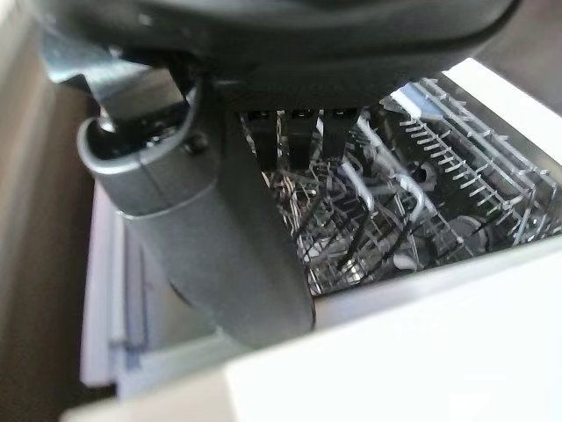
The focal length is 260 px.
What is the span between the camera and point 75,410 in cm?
12.0

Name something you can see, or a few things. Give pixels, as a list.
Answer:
- dishwasher rack (421,193)

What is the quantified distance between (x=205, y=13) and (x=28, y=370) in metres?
0.154

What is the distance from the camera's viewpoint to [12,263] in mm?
122

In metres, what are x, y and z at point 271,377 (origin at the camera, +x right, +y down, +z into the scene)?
(-0.002, 0.040, 0.067)

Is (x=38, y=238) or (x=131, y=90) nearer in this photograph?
(x=131, y=90)

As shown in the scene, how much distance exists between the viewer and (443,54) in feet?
0.185

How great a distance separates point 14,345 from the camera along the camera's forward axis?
0.110m

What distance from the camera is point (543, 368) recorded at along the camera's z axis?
0.302 ft

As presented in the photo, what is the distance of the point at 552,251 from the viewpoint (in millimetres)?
134

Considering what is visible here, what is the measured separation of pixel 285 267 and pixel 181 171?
0.135 feet

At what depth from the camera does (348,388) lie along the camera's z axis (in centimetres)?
7.3

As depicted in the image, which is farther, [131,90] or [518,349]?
[518,349]

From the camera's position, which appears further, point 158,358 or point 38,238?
point 38,238

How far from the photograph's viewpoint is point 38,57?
0.175 meters

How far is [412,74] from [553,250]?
14.0 centimetres

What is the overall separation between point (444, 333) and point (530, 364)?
47 millimetres

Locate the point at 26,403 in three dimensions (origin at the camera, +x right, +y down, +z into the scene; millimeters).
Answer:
(-105, 75, 107)
